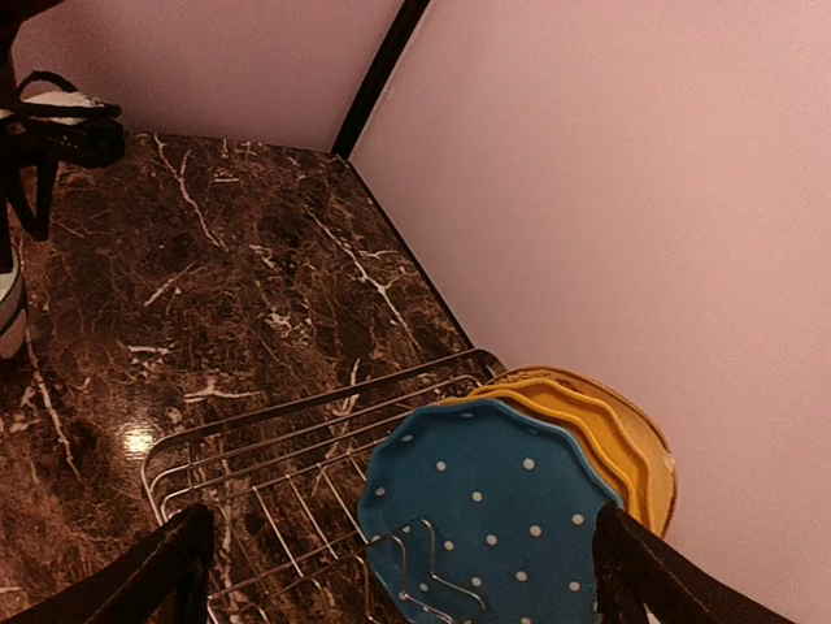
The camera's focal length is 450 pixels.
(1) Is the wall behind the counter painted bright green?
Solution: No, the wall looks pale and pinkish.
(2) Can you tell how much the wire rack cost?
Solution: No, I can't tell its price from a photo.
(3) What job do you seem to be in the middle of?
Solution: I seem to be putting plates into a wire dish rack or taking them out of it.
(4) The blue plate at (x=507, y=501), the yellow plate at (x=621, y=434): which is nearer to the fingertips?
Solution: the blue plate
